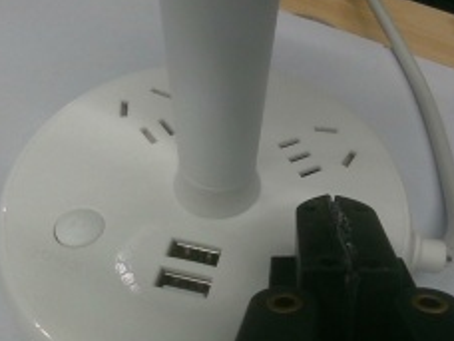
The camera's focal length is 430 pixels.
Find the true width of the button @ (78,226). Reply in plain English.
roughly 1.2cm
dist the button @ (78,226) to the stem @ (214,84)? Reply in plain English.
roughly 5.6cm
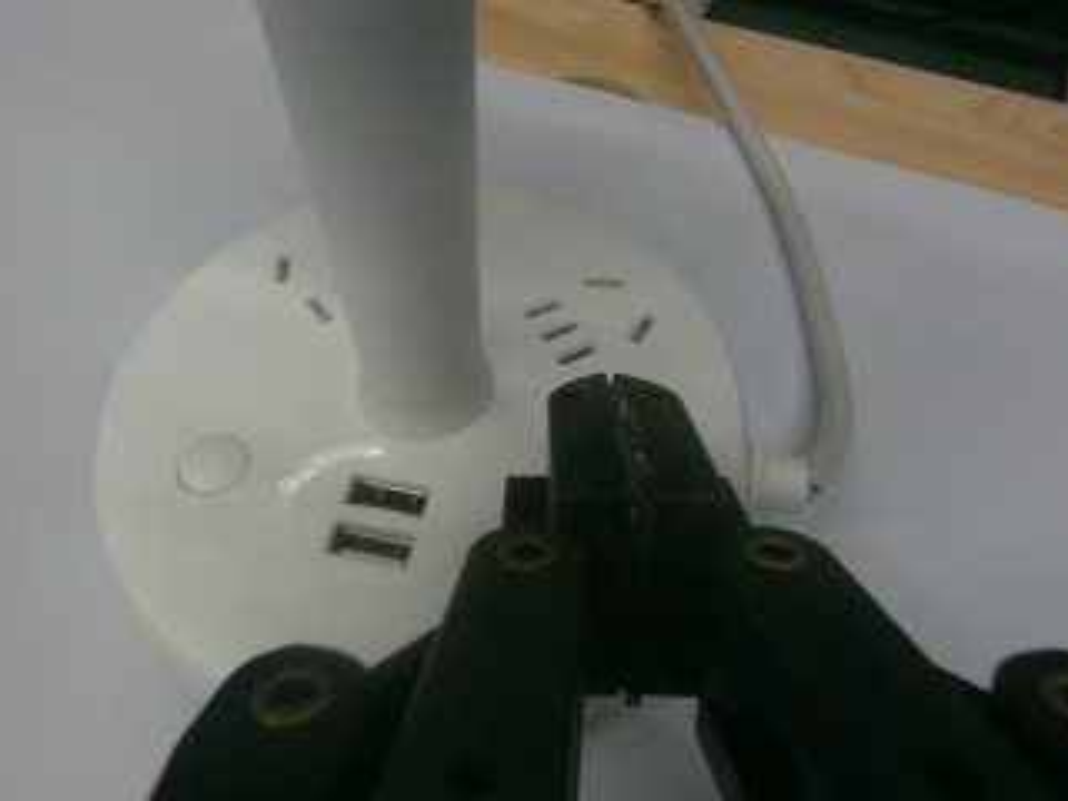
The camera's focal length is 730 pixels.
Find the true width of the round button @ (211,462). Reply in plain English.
roughly 1.2cm
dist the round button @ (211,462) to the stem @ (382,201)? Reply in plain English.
roughly 6.1cm
